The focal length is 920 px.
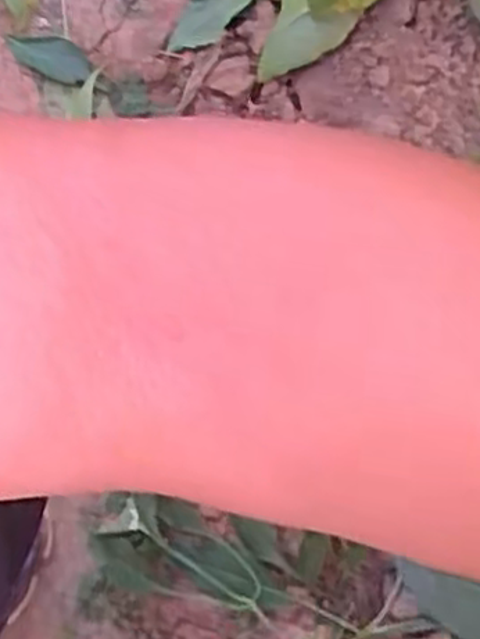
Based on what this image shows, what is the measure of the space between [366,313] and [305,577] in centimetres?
49.6

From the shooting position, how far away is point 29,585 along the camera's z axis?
66.6 centimetres

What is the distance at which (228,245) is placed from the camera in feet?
0.60

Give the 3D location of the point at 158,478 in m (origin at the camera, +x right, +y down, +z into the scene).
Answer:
(-0.017, 0.033, 0.201)

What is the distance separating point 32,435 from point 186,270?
44 mm

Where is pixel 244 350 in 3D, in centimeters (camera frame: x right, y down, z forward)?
(0.1, 0.6, 18.3)

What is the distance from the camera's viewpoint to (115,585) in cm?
66.9

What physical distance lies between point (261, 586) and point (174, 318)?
0.48 meters

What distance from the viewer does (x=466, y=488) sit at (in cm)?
18.1

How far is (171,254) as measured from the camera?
0.606 ft

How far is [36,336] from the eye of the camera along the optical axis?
0.571ft

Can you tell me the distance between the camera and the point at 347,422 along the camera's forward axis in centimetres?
18.3

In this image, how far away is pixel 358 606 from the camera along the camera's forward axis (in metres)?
0.64

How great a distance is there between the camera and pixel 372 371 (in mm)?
178

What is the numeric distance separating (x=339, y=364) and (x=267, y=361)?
0.046ft

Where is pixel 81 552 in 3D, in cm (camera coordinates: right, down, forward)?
(-11.3, 16.1, 68.1)

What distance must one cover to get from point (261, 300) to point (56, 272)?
40mm
